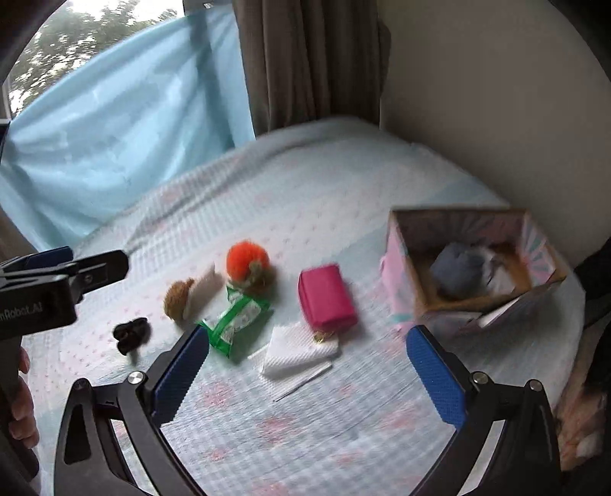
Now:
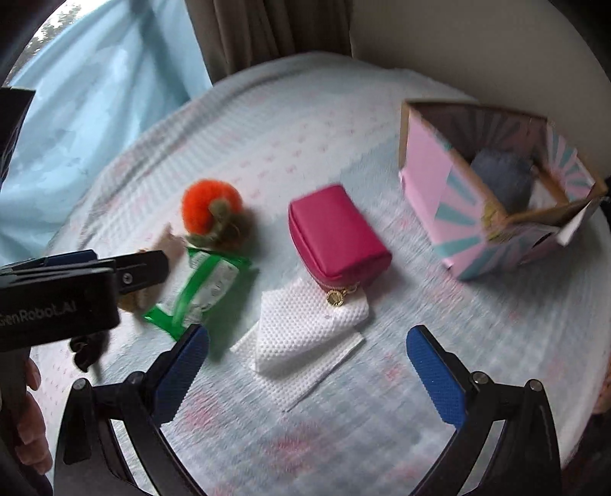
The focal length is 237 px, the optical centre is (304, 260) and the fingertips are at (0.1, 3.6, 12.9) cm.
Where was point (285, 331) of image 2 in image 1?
[284, 352]
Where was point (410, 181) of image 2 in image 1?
[387, 265]
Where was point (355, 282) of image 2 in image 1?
[332, 330]
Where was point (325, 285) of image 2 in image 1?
[313, 328]
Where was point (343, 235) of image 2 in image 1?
[329, 300]
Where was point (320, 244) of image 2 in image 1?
[315, 303]
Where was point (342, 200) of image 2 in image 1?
[334, 277]
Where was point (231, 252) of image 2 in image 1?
[256, 295]
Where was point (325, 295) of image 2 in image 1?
[313, 335]
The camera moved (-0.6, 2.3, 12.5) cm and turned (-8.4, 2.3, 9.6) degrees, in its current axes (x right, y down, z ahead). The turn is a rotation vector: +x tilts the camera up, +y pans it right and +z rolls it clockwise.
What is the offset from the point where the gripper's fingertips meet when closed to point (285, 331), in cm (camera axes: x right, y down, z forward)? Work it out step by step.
In image 1: (284, 352)
Lens distortion: too large to triangulate
Depth by eye: about 19.0 cm
Right of the camera: about -1.6 cm
Down from the camera: about 5.9 cm
From the fingertips = (right, down, depth) - fingertips = (-1.6, 5.9, 19.0) - (0.1, 3.6, 12.9) = (-1.7, 2.3, 6.1) cm
If I closed now, would that point be between the fingertips? no
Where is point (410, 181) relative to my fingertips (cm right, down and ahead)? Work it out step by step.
In image 1: (387, 265)
Lens distortion: too large to triangulate
Depth by eye: about 23.5 cm
Right of the camera: about 11.9 cm
Down from the camera: about -8.8 cm
From the fingertips = (right, down, depth) - fingertips = (11.9, -8.8, 23.5) - (0.1, 3.6, 12.9) = (11.8, -12.4, 10.6) cm
If I closed now, would that point be between the fingertips? no
